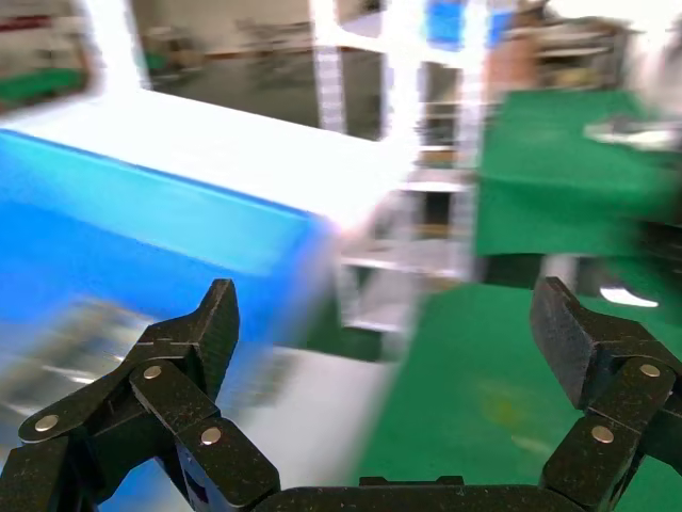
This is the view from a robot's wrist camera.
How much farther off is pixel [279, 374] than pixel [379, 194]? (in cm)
27.5

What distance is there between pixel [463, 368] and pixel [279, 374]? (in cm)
33.8

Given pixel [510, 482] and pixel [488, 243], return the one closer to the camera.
pixel [510, 482]

